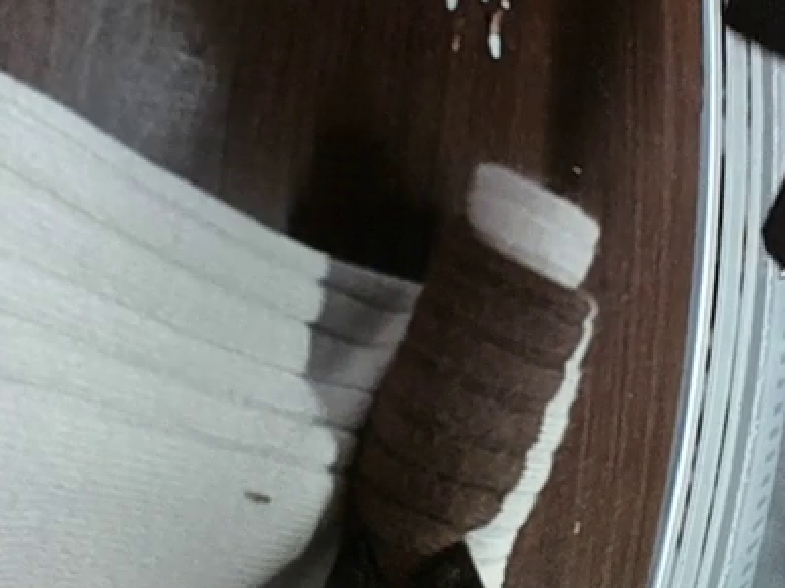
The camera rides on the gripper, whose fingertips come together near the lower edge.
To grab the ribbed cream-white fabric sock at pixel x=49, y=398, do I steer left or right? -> left
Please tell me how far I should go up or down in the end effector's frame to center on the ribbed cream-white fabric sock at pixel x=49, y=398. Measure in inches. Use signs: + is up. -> 1.7
